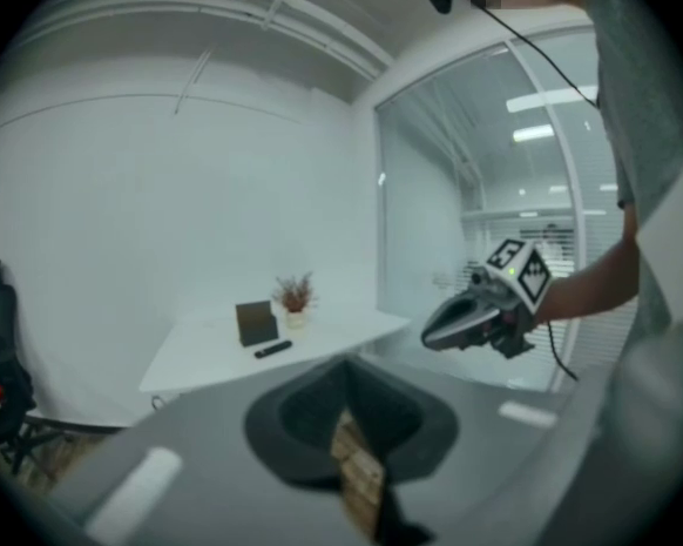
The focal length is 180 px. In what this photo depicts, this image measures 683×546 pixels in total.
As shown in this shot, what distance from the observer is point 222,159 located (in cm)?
81.7

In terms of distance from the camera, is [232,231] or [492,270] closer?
[492,270]

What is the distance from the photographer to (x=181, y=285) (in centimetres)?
75.4

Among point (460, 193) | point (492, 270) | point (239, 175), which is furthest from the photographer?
point (239, 175)

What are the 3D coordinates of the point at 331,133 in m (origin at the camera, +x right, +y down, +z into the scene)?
(-0.084, -1.153, 1.228)

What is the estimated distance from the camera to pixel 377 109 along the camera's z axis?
1124 mm

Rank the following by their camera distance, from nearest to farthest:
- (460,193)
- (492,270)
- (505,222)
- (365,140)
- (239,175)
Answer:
(492,270) < (505,222) < (460,193) < (239,175) < (365,140)

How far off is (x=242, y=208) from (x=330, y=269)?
0.709 meters

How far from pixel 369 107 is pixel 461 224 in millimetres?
1284

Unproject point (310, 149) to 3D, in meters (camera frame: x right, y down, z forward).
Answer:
(-0.231, -0.910, 1.136)

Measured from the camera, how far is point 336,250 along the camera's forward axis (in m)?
1.306

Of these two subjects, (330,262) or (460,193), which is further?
(330,262)

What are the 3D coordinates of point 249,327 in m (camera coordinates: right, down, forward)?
(-0.364, 0.215, 0.642)

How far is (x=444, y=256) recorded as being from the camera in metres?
0.872

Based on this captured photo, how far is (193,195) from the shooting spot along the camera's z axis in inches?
29.65

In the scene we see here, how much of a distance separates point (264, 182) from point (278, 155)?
0.752 ft

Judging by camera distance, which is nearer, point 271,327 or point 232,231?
point 271,327

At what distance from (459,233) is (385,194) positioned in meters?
0.598

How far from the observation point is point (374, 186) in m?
1.189

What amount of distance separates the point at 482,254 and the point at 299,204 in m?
1.103

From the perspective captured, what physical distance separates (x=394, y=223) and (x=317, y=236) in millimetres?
537

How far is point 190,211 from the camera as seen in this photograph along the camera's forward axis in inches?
29.82

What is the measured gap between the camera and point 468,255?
764 mm
